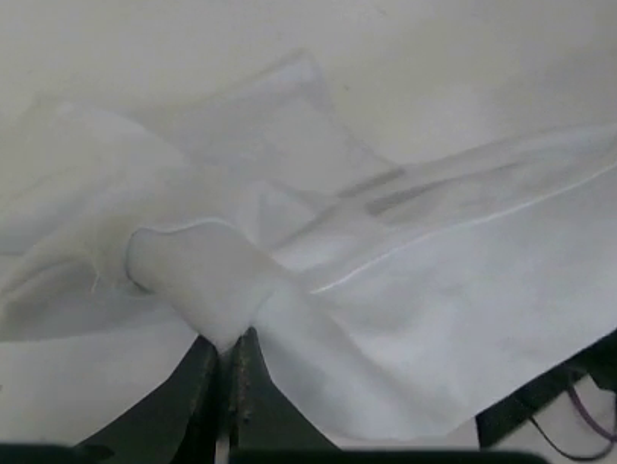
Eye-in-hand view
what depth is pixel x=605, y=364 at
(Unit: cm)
48.0 cm

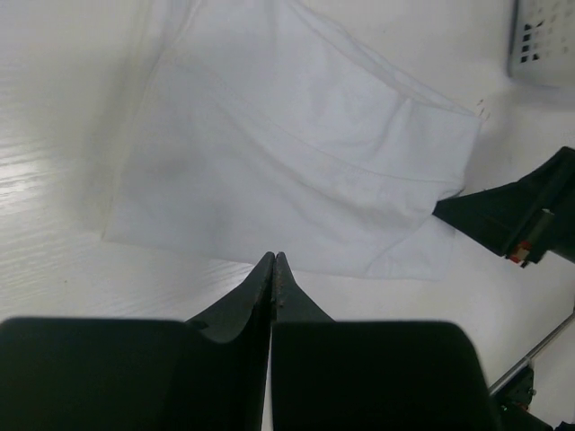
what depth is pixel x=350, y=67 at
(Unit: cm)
27.9 cm

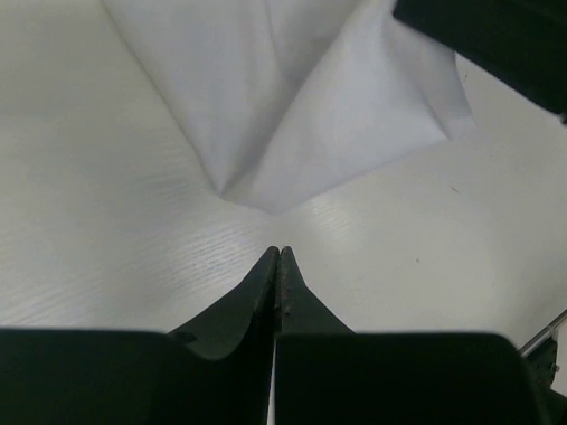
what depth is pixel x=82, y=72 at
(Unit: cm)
20.1 cm

